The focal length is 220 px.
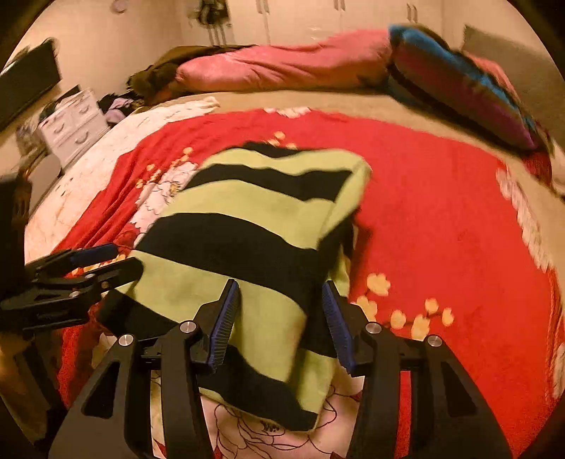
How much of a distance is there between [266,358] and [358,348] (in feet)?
0.177

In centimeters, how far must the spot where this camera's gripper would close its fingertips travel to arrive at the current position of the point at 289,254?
2.4

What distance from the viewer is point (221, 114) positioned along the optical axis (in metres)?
0.456

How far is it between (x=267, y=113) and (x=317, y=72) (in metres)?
0.299

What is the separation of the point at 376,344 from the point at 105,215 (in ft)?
1.323

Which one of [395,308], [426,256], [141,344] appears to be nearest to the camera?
[141,344]

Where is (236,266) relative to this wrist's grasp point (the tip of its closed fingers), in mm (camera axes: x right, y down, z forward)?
(-28, -16, 1)

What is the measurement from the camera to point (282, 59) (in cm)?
55.9

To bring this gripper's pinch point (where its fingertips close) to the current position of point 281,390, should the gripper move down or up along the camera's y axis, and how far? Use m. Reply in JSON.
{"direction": "down", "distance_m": 0.047}

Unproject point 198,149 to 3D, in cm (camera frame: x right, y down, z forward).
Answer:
(-15.2, -15.5, 36.3)

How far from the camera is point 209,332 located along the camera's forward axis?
0.248 feet

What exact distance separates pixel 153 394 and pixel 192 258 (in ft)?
0.430

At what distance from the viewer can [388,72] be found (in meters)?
0.482

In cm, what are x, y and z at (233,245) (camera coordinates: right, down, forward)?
(-3.0, 0.8, 13.6)

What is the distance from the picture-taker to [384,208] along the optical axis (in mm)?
232

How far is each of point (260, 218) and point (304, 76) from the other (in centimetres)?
63.3

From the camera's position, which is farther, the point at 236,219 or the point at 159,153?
the point at 159,153

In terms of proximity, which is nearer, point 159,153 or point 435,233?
point 435,233

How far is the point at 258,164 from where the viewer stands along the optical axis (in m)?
0.210

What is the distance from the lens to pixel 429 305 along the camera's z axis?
0.505ft

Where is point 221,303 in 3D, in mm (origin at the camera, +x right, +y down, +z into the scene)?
(-28, 33, 96)

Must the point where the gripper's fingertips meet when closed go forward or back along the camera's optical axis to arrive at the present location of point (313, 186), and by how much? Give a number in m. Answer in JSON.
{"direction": "forward", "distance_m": 0.040}

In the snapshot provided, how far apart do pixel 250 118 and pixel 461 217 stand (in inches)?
16.68

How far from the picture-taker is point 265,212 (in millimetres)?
150

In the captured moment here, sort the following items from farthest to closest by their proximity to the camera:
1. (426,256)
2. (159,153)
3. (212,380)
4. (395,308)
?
(159,153) > (426,256) > (395,308) > (212,380)

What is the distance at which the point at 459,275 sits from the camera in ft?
0.536

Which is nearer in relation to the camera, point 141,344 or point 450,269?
point 141,344
